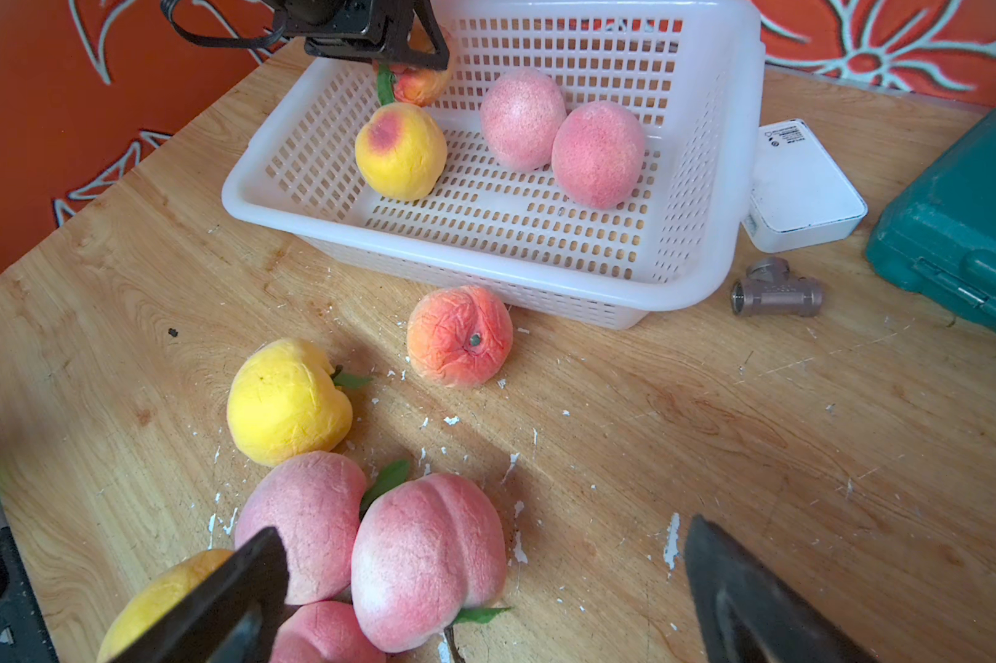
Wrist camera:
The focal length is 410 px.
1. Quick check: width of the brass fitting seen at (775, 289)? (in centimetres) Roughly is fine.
4 centimetres
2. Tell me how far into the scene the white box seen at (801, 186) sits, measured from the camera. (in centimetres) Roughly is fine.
31 centimetres
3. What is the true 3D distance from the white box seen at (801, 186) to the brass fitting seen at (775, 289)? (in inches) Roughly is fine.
4 inches
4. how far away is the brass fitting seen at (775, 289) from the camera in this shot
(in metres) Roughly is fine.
0.28 metres
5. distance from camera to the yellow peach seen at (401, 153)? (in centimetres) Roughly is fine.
36 centimetres
